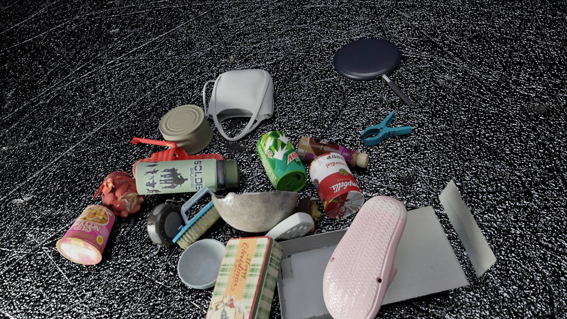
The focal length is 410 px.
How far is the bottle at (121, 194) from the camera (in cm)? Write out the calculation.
Edge pixels: (104, 180), (140, 208)
True size ≈ 11.0 cm
Size in pixels = √((140 - 104)² + (208 - 180)²) = 46 px
Depth = focal length · true size / size in pixels = 410 · 11.0 / 46 = 98.0 cm
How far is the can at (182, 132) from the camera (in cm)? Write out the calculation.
Edge pixels: (174, 107), (197, 153)
True size ≈ 13.7 cm
Size in pixels = √((197 - 174)² + (153 - 107)²) = 51 px
Depth = focal length · true size / size in pixels = 410 · 13.7 / 51 = 110.1 cm
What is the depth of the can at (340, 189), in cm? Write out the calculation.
Edge pixels: (323, 154), (350, 215)
True size ≈ 14.4 cm
Size in pixels = √((350 - 323)² + (215 - 154)²) = 67 px
Depth = focal length · true size / size in pixels = 410 · 14.4 / 67 = 88.1 cm
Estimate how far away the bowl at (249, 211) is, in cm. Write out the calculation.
Edge pixels: (211, 199), (298, 197)
True size ≈ 17.9 cm
Size in pixels = √((298 - 211)² + (199 - 197)²) = 87 px
Depth = focal length · true size / size in pixels = 410 · 17.9 / 87 = 84.4 cm
